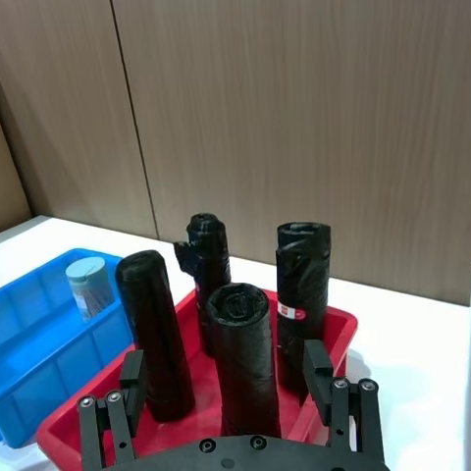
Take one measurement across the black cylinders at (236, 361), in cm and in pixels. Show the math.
Physical size ≈ 3.7 cm
Opposite edges: (216, 364), (272, 358)
Size in the image = √((272 − 216)² + (364 − 358)²) = 56 px
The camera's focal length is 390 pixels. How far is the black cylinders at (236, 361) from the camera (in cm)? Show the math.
Distance = focal length × physical size / size in the image = 390 × 3.7 / 56 = 25.8 cm
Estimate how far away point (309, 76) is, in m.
0.455
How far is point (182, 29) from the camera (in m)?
0.522
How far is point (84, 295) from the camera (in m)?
0.477
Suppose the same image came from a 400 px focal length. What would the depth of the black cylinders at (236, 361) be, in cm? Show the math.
Distance = focal length × physical size / size in the image = 400 × 3.7 / 56 = 26.4 cm
